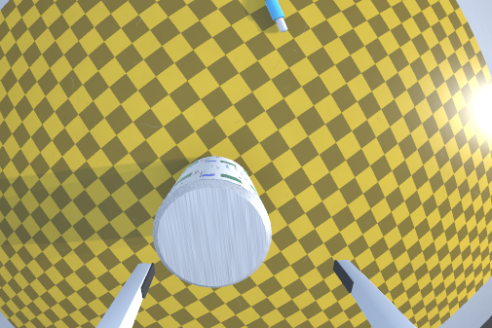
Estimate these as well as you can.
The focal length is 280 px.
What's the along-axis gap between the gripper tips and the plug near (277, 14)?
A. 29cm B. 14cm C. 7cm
B
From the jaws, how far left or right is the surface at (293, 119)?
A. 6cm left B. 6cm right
B
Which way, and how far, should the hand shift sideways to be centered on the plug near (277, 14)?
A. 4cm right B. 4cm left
A
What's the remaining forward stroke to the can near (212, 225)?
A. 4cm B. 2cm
A
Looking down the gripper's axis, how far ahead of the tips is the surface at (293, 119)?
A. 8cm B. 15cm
B
